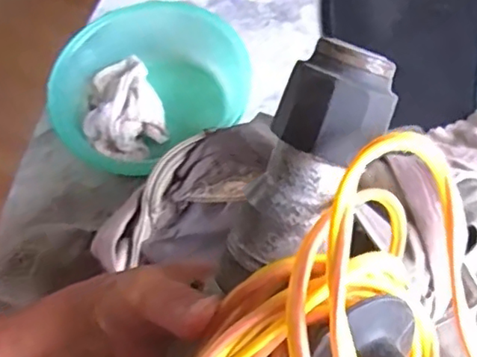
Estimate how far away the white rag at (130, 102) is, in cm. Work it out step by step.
Edges: (131, 55), (131, 162)
Physical span ≈ 12.5 cm
Apparent span = 162 - 55 = 107 px
Focal length ≈ 580 px
Depth = focal length × physical span / apparent span = 580 × 12.5 / 107 = 67.8 cm
